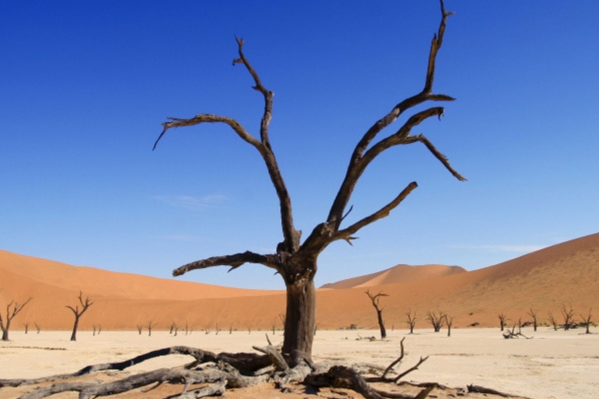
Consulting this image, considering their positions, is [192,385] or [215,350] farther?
[215,350]

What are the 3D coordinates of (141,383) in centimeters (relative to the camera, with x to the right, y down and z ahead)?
(-166, 193, 523)

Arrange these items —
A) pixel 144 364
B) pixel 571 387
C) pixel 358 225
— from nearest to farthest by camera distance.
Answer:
1. pixel 358 225
2. pixel 571 387
3. pixel 144 364

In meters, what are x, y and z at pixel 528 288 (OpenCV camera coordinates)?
(23.70, 9.21, 52.95)

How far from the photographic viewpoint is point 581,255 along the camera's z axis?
193 ft

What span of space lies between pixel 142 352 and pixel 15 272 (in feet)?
196

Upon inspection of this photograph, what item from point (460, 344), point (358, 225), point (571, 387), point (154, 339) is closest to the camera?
point (358, 225)

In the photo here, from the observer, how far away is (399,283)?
225 feet

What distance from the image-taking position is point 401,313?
175ft

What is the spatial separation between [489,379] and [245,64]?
710cm

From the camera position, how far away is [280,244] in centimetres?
678

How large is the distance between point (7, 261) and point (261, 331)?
49.3 metres

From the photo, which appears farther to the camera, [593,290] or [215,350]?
[593,290]

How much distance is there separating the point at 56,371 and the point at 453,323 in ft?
128

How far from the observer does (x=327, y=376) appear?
239 inches

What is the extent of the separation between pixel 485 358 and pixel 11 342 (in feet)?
64.5

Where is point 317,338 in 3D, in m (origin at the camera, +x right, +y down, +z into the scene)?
(1.00, 7.63, 27.65)

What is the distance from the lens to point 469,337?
86.5 feet

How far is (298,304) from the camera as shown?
21.7ft

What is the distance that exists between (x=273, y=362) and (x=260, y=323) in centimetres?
4787

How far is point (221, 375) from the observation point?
568cm

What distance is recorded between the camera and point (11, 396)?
666 centimetres

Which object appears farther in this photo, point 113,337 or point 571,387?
point 113,337
